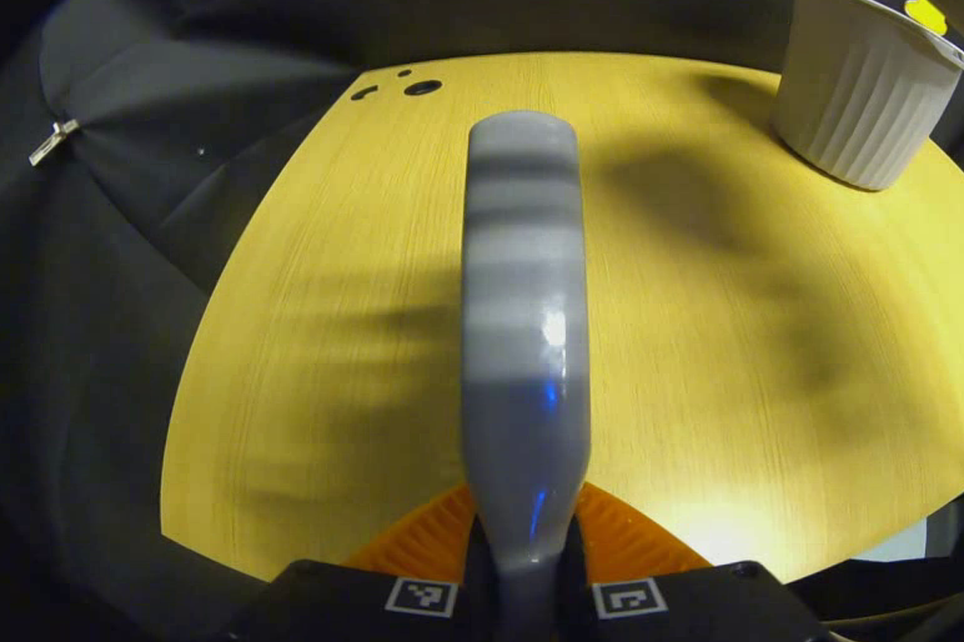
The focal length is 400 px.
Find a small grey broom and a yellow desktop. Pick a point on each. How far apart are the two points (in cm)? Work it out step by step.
Small grey broom: pixel (526, 319), depth ~ 10.2 cm
Yellow desktop: pixel (330, 344), depth ~ 22.7 cm
Difference in the image plane ~ 12.5 cm
Depth difference = 22.7 - 10.2 = 12.5 cm
Total distance = sqrt(difference in the image plane**2 + depth difference**2) = sqrt(12.5**2 + 12.5**2) = 17.7 cm
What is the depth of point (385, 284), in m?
0.25
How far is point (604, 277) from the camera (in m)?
0.25
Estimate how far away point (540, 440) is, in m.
0.10
